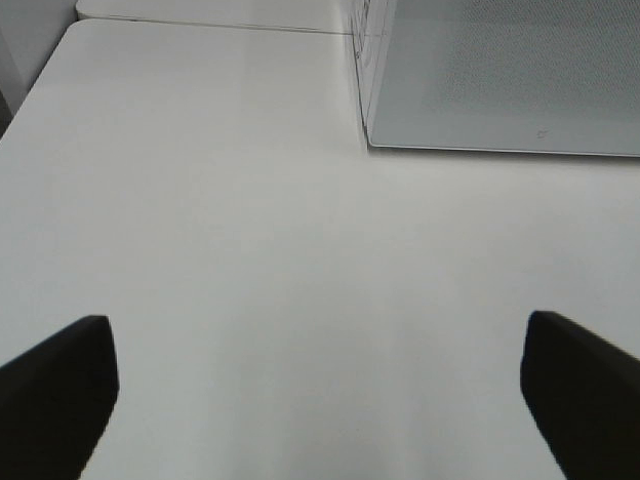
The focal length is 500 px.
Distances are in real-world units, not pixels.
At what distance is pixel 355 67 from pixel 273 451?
463mm

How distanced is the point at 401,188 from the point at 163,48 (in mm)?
358

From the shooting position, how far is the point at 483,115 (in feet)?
1.533

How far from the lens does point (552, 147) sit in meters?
0.501

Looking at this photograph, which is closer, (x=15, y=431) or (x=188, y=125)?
(x=15, y=431)

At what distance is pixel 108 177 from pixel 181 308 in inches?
6.47

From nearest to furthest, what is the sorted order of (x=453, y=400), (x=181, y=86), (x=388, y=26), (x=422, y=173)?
(x=453, y=400) → (x=388, y=26) → (x=422, y=173) → (x=181, y=86)

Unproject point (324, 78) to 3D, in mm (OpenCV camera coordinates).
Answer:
(6, -194, 601)

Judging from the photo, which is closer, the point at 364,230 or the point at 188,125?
the point at 364,230

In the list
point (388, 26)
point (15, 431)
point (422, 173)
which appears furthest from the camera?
point (422, 173)

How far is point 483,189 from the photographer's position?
1.584 ft

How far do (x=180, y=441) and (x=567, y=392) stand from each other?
26.7 cm

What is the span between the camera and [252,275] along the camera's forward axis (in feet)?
1.321

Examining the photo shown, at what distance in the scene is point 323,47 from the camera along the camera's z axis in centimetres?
65.0

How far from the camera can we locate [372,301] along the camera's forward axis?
1.295 feet

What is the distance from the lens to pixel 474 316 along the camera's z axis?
392mm

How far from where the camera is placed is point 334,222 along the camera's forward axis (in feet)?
1.466

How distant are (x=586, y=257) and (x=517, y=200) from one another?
0.078 m

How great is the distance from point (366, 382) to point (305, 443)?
5.8 centimetres

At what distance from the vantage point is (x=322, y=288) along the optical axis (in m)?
0.399

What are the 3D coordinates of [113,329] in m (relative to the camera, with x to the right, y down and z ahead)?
(-0.146, 0.063, 0.363)

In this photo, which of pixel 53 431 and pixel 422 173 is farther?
pixel 422 173

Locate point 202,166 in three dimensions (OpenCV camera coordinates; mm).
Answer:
(-112, -70, 482)
